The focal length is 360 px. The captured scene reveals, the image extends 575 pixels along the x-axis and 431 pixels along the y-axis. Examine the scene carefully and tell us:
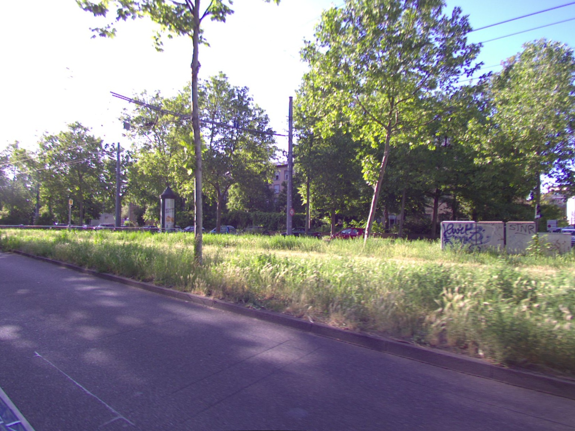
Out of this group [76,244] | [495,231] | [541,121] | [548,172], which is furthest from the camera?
[548,172]

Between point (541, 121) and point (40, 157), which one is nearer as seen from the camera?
point (541, 121)

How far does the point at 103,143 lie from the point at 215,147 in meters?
30.1

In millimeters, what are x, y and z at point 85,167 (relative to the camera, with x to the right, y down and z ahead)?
(-29460, -6856, 50637)

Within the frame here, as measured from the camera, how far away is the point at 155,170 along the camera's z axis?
141ft

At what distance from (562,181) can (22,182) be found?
86937mm

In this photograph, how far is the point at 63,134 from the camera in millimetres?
50466

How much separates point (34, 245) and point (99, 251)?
252 inches

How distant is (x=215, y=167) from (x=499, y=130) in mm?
22081

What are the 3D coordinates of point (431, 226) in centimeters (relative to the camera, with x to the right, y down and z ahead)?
(1525, 117, 3903)

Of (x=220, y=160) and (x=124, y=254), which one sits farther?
(x=220, y=160)

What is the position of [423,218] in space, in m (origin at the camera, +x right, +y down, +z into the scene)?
(14.59, 0.29, 39.40)

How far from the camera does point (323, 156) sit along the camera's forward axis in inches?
1077

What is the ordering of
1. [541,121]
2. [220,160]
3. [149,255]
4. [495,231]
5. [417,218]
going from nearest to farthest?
[149,255]
[495,231]
[541,121]
[220,160]
[417,218]

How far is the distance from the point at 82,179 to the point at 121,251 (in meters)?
52.5

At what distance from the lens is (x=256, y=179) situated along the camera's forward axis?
33895mm

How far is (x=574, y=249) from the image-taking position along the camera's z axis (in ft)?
37.4

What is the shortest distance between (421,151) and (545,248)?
15928 millimetres

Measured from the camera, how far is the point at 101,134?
185ft

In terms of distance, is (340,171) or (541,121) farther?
(340,171)

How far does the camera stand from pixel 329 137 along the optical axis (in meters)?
29.7

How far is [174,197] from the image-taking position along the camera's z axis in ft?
122

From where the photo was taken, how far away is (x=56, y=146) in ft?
166
